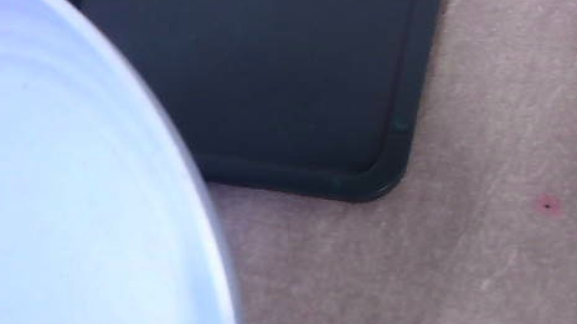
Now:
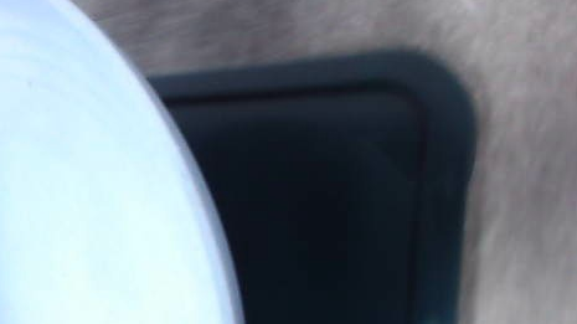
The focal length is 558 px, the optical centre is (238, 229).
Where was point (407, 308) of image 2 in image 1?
[405, 49]
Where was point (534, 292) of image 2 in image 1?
[477, 42]
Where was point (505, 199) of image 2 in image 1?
out of view
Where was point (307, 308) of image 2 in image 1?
[337, 54]
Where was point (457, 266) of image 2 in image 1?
[438, 25]
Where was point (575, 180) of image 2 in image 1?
out of view
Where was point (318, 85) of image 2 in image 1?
out of view
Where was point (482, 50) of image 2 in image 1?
out of view
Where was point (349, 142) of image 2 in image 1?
out of view
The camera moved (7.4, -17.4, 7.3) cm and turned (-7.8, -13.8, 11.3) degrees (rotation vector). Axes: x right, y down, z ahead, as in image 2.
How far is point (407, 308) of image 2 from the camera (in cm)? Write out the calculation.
Match in image 1: (405, 49)
Lens distortion: small
Corrected for the turn = (405, 49) rotated by (7.8, 13.8, -11.3) degrees = (526, -114)
Shift in y = -114 - 308 = -422 px
Pixels from centre = -114 - 229 = -343 px
Depth = (focal length × move down - pixels from centre × move ahead) / shift = (558 × (-17.4) - (-343) × 7.3) / (-422) = (-9709.2 - (-2503.9)) / (-422) = -7205.3 / (-422) = 17.1 cm
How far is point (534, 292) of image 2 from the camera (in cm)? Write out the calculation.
Match in image 1: (477, 42)
Lens distortion: small
Corrected for the turn = (477, 42) rotated by (7.8, 13.8, -11.3) degrees = (620, -152)
Shift in y = -152 - 292 = -444 px
Pixels from centre = -152 - 229 = -381 px
Depth = (focal length × move down - pixels from centre × move ahead) / shift = (558 × (-17.4) - (-381) × 7.3) / (-444) = (-9709.2 - (-2781.3)) / (-444) = -6927.9 / (-444) = 15.6 cm
